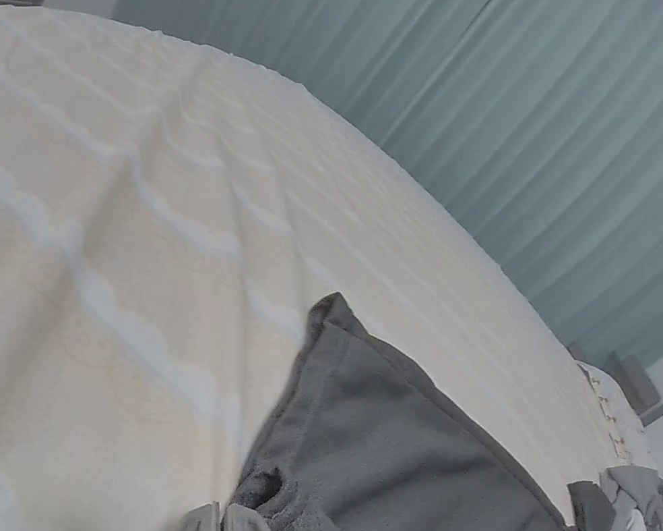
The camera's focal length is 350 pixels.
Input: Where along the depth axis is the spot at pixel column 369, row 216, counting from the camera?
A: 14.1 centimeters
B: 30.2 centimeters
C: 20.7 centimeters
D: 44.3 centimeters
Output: D
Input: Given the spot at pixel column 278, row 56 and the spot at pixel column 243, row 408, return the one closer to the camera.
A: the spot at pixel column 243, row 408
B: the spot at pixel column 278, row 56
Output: A
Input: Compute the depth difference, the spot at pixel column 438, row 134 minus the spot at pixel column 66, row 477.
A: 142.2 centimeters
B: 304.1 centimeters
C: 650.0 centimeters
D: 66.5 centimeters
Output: A
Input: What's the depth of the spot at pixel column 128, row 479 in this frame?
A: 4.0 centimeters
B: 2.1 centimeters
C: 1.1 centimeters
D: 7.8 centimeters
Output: D
